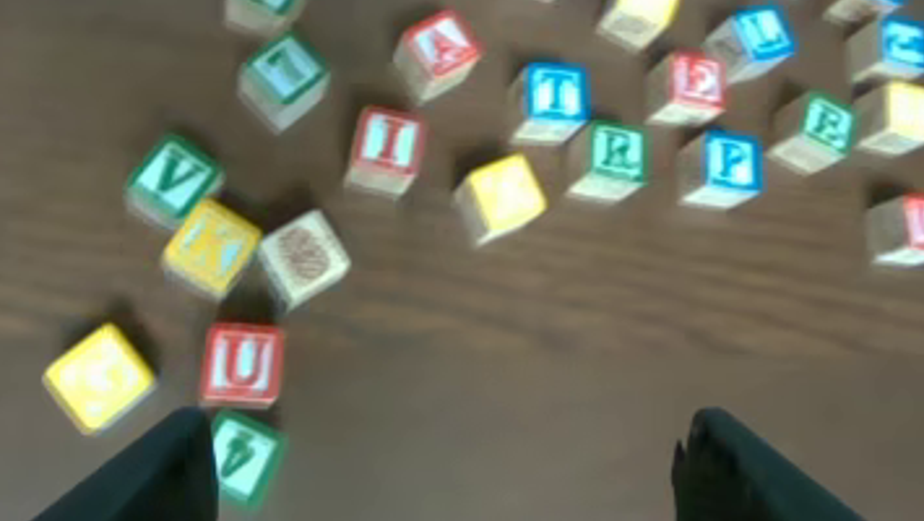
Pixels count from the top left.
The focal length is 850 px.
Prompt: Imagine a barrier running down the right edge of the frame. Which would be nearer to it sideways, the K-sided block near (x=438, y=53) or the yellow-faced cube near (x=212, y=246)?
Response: the K-sided block

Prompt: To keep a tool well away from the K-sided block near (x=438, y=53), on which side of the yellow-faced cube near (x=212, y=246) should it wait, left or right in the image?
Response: left

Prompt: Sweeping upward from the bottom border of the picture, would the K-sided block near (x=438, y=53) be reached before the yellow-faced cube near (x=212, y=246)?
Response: no

